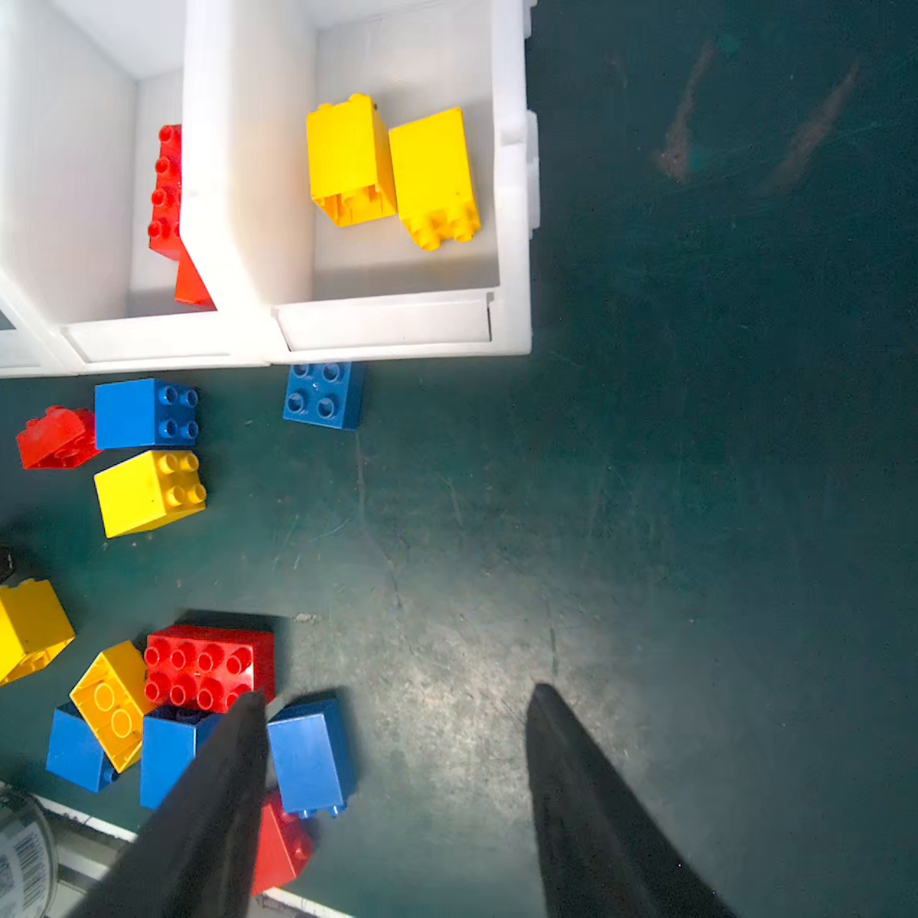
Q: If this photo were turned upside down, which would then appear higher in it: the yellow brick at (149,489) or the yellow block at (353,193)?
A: the yellow brick
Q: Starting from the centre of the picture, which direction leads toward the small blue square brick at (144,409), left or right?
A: left
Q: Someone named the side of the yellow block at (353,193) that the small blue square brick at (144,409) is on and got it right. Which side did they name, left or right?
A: left
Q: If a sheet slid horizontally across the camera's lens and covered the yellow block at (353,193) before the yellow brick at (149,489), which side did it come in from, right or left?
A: right
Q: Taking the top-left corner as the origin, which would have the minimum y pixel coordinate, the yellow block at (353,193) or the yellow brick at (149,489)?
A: the yellow block
